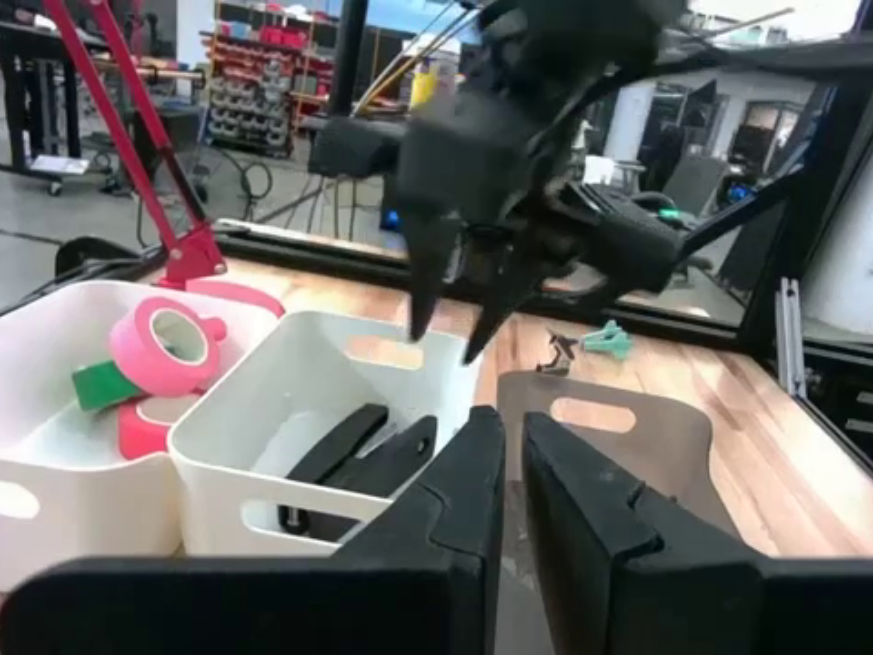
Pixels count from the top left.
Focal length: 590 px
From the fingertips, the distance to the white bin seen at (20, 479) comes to 23 cm.
